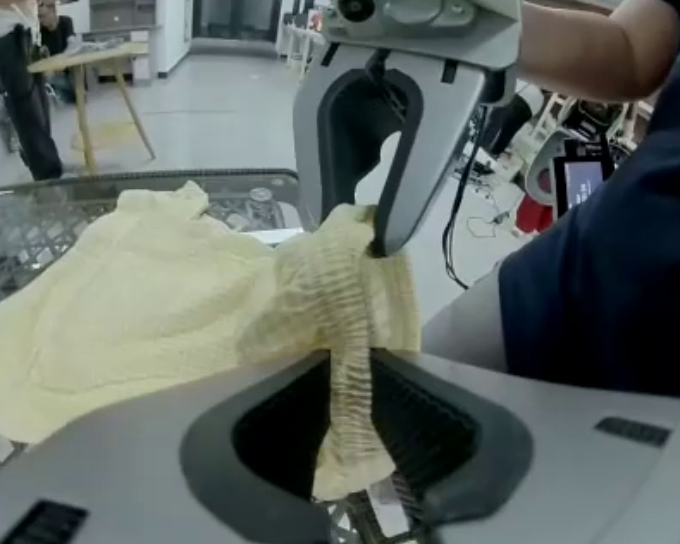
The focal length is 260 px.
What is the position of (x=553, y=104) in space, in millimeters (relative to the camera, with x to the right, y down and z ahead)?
(2831, -2067, 2347)

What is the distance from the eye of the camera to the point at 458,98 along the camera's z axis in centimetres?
8.8

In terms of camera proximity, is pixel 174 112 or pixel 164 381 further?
pixel 174 112

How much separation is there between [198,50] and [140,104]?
2.811m

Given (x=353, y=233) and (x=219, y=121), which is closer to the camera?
(x=353, y=233)

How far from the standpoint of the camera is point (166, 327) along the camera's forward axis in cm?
18.4

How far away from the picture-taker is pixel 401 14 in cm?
7.7

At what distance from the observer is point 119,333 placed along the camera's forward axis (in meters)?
0.170

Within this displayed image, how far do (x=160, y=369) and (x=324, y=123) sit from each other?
7.83 inches

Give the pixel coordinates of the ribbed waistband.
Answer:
[340, 302]

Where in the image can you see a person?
(21,12)

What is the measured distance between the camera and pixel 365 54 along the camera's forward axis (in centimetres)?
10.1

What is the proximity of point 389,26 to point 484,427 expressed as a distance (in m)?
0.157

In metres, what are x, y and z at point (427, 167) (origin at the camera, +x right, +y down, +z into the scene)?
(0.037, -0.043, 0.099)

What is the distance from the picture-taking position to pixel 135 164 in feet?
4.407

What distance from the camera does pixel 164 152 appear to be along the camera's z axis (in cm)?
150.9

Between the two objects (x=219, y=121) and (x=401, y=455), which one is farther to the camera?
(x=219, y=121)

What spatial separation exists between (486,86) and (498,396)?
11.8cm

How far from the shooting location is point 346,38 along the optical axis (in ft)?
0.328
